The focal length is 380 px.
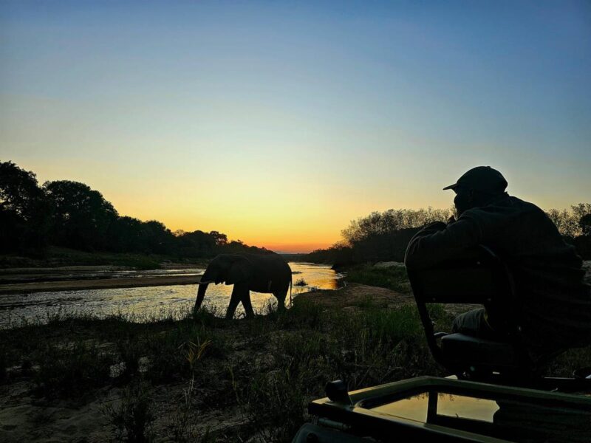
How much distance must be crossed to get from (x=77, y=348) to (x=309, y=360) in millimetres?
3548

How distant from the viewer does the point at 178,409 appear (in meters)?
3.66

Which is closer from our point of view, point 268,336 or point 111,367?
point 111,367

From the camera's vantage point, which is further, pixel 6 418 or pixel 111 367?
pixel 111 367

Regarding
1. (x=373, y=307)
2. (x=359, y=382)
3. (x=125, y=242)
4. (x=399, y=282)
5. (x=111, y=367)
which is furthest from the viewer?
(x=125, y=242)

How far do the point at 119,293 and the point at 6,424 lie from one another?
54.9 ft

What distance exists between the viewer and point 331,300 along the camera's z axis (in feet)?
58.9

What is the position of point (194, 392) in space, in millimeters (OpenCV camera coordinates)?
(-1154, 1957, 4398)

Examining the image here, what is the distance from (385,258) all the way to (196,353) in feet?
254

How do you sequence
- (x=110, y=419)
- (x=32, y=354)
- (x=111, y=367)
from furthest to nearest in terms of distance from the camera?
(x=32, y=354)
(x=111, y=367)
(x=110, y=419)

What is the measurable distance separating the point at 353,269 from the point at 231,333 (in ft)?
185

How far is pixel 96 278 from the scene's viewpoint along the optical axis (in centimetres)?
2750

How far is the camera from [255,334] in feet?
25.1

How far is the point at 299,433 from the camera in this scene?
128 centimetres

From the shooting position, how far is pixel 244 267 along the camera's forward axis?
43.7 ft

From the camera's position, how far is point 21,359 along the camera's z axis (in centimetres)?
610

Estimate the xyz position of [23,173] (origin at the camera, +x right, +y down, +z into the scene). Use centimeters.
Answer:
(-3582, -627, 5056)

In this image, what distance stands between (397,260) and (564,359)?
2788 inches

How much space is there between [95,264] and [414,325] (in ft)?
162

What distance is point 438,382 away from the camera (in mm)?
1726

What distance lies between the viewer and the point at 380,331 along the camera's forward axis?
6328 mm

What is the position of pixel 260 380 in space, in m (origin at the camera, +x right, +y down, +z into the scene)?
(-0.37, 1.68, 4.06)

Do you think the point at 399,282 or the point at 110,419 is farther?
the point at 399,282
